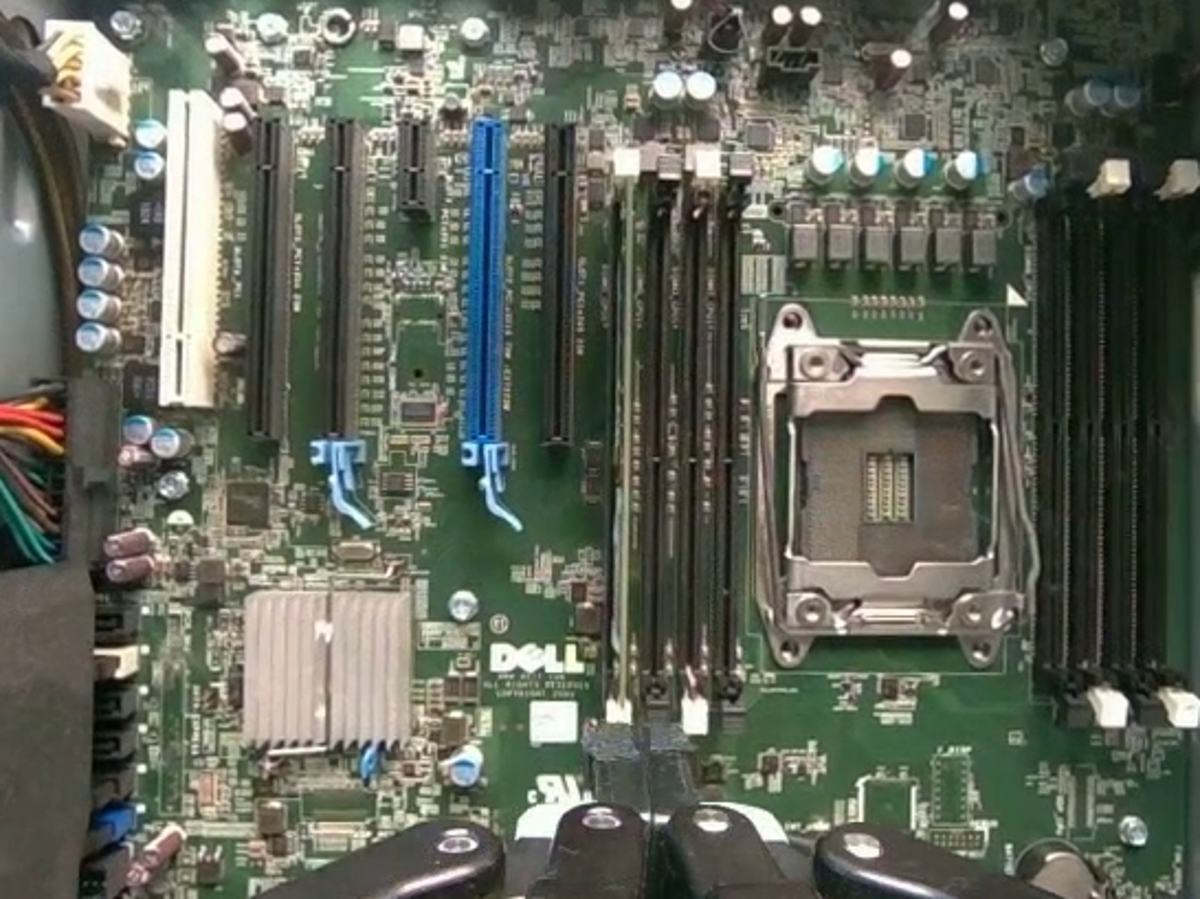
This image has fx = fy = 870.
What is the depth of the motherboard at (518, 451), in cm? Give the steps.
True size ≈ 30.3 cm
Opposite edges: (119, 459), (1179, 438)
Size in pixels = √((1179 − 119)² + (459 − 438)²) = 1060 px
Distance = focal length × true size / size in pixels = 870 × 30.3 / 1060 = 24.9 cm
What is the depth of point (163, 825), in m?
0.244
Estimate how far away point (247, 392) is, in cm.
23.9
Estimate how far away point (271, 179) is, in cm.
24.1
